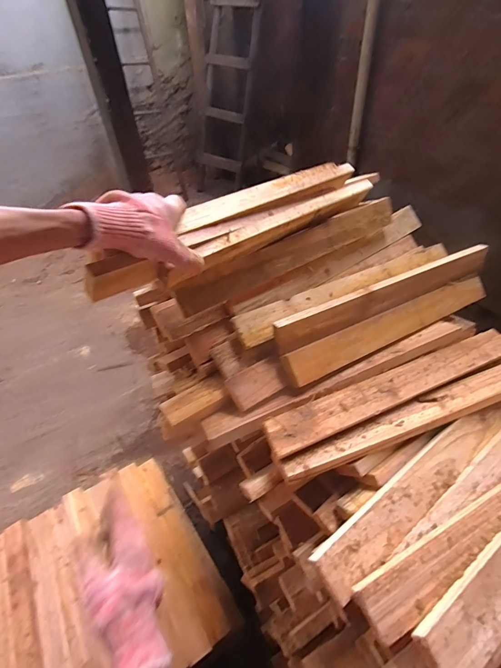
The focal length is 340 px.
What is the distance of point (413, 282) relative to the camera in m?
0.620

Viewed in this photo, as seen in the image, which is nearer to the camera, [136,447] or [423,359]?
[423,359]

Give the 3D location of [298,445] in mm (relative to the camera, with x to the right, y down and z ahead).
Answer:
(65, 151, 459)

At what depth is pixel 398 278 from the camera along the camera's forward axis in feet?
1.969

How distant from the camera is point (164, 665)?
1.071 ft

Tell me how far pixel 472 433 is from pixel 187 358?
46.6 cm

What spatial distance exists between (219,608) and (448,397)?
0.698 m

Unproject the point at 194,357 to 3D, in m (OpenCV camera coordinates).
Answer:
(-0.089, 0.037, 0.544)

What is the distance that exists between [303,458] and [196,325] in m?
0.254

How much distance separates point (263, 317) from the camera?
52.4 cm

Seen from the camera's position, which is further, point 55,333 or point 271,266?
point 55,333

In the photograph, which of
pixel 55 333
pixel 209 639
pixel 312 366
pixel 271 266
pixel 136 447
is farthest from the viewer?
pixel 55 333

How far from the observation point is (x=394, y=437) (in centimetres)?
49.0

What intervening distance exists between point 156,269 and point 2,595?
3.051 feet

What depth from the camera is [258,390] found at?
19.74 inches

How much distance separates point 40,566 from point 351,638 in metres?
0.801

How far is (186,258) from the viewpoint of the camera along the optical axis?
408mm

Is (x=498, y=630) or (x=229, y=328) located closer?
(x=498, y=630)

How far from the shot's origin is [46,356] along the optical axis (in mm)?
1825

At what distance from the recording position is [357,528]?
0.401 metres

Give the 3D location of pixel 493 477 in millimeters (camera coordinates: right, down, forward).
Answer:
(339, 201, 475)

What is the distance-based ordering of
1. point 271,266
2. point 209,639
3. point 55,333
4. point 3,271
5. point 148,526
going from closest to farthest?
point 271,266 < point 209,639 < point 148,526 < point 55,333 < point 3,271

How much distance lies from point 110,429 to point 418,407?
1378 millimetres
